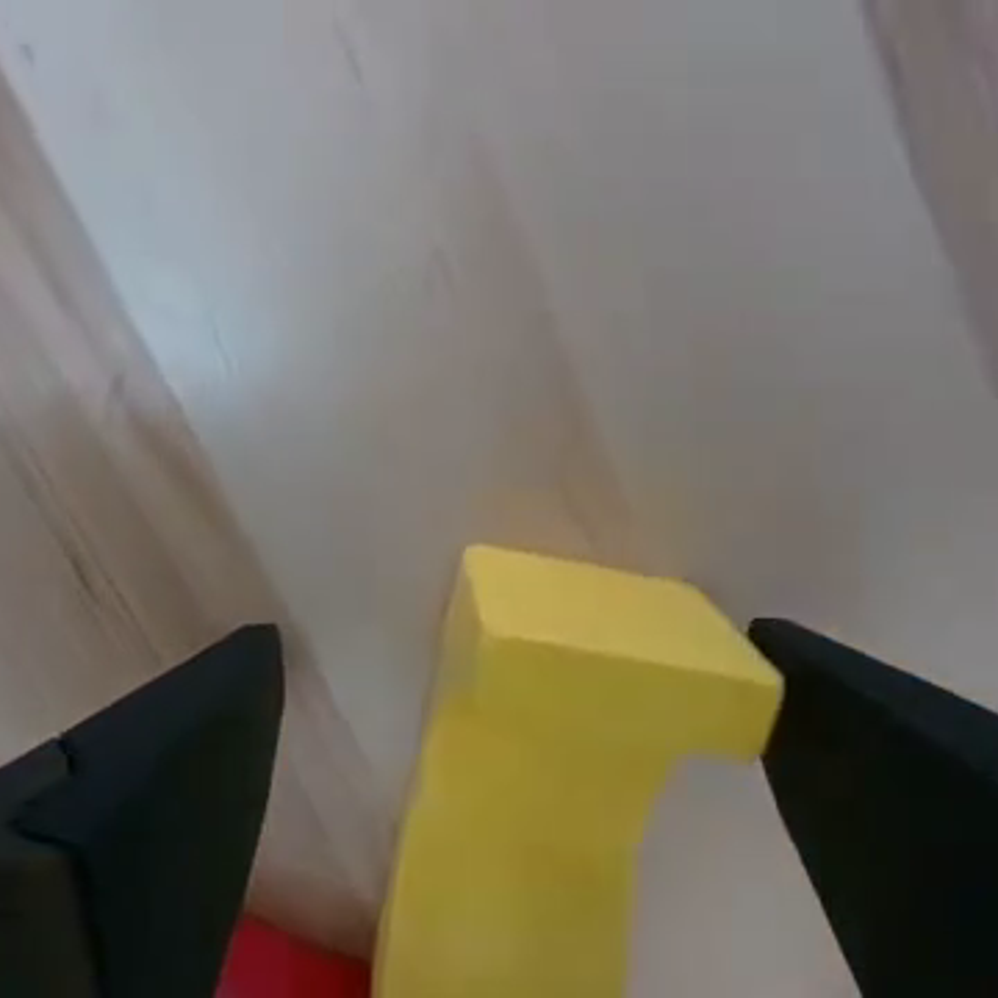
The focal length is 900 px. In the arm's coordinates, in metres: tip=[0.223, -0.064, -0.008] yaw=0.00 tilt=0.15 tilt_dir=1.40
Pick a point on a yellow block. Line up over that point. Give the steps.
Yellow block: pixel (561, 749)
Going straight down, the gripper lands at: (513, 665)
Error right in the image ≈ 0.001 m
Error up in the image ≈ 0.002 m
Image right, in the arm's axes = (cos(yaw), sin(yaw)) = (cos(0.00), sin(0.00)) = (1.000, 0.000)
Image up, in the arm's axes = (-sin(yaw), cos(yaw)) = (0.000, 1.000)
Move = error right × image right + error up × image up = 0.001 × (1.000, 0.000) + 0.002 × (0.000, 1.000) = (0.001, 0.002) m
New position = tip + move = (0.223, -0.064) + (0.001, 0.002) = (0.224, -0.062) m
Length of the move = √(0.001² + 0.002²) = 0.002 m
Already lined up (within 0.02 m)? 0.002 < 0.02, so yes
